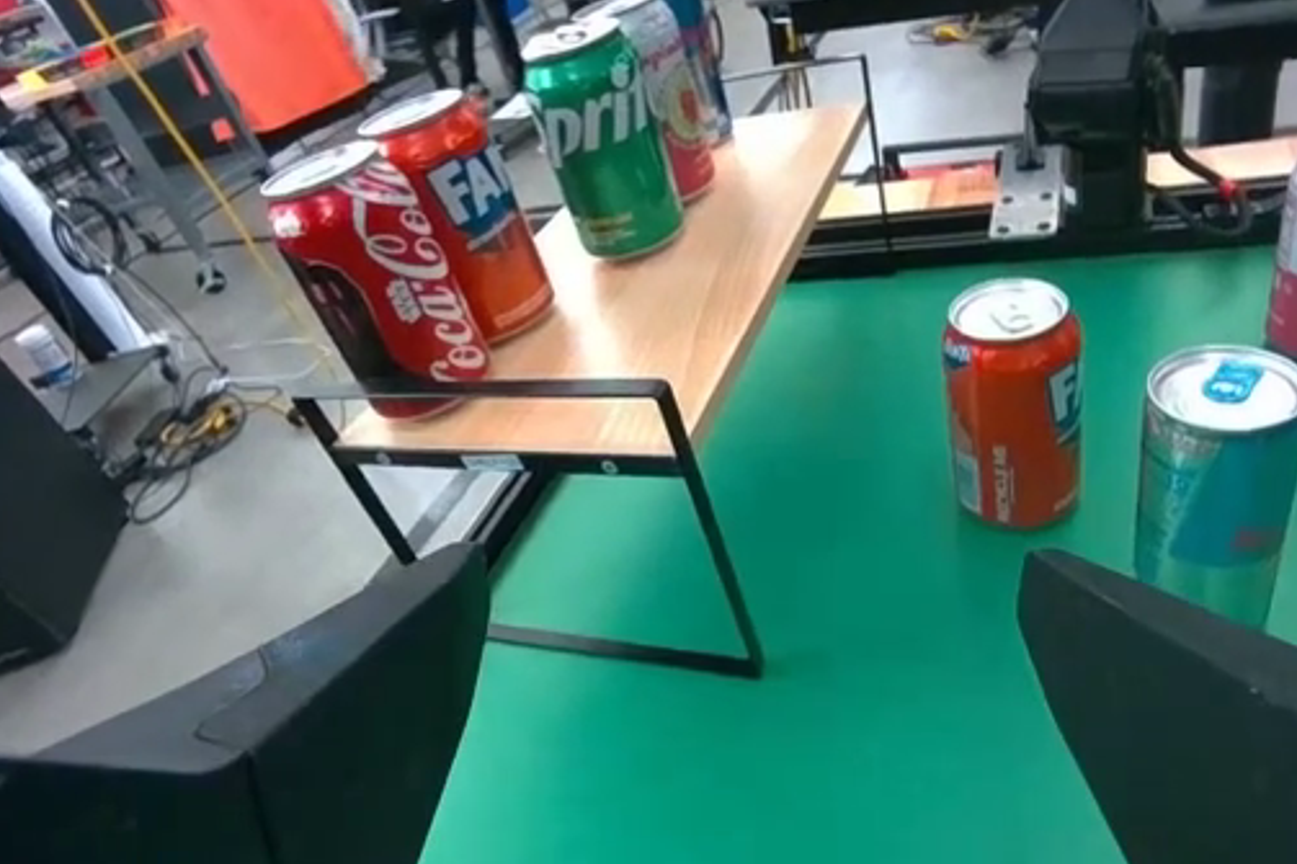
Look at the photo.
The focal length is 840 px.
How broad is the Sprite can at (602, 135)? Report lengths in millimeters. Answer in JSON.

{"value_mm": 63}

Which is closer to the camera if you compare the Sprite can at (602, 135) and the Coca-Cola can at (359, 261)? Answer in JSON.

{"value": "Coca-Cola can"}

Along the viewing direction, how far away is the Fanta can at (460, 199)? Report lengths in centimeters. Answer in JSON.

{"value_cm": 40.4}

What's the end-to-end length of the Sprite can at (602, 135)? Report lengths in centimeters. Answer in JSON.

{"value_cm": 12.8}

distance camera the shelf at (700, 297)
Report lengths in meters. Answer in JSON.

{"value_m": 0.435}

